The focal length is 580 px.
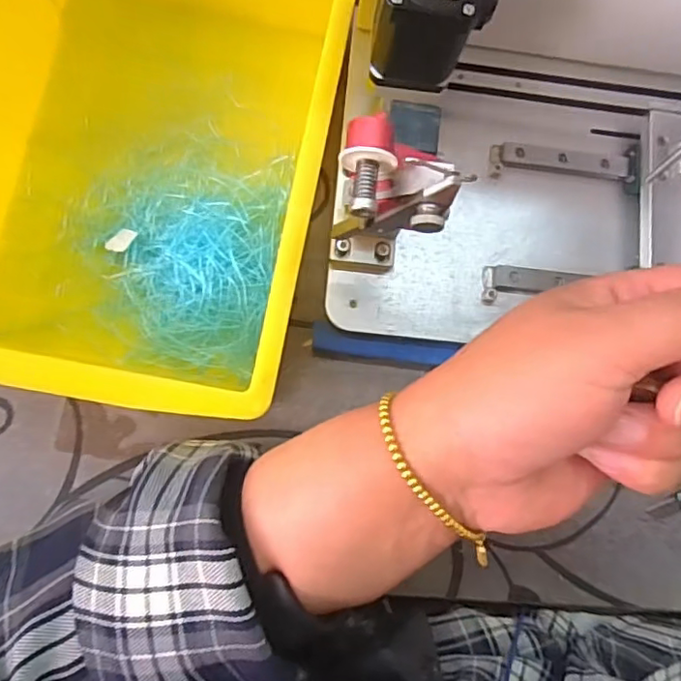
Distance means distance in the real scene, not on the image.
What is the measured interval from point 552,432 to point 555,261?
17.5 centimetres

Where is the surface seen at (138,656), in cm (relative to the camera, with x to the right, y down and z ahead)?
(-7.1, 11.1, 21.6)

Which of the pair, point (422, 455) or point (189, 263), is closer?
point (422, 455)

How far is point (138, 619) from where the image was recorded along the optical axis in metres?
0.217

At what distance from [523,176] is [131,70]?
23.4cm

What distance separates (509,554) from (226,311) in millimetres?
203

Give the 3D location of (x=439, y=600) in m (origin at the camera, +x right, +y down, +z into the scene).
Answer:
(0.054, 0.139, 0.322)

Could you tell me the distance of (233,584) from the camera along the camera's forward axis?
207mm

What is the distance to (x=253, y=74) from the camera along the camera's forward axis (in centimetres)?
33.9

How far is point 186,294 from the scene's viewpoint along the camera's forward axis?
29.9 centimetres

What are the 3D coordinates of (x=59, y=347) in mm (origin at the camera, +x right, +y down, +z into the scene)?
(-144, 2, 307)

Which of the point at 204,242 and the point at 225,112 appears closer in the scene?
the point at 204,242

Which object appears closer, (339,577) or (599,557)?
(339,577)

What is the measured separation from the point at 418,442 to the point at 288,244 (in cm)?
11.4

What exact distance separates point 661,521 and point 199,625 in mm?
261

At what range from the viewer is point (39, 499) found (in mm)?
313

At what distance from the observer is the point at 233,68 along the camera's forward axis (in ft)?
1.114

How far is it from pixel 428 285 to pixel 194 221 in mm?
130

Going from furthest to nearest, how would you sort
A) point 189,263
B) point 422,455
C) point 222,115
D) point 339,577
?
point 222,115
point 189,263
point 339,577
point 422,455

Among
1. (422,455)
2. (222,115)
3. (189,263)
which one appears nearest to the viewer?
(422,455)

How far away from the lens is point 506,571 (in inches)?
12.74

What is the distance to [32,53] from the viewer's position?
31.0 centimetres

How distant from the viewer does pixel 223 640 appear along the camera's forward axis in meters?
0.210
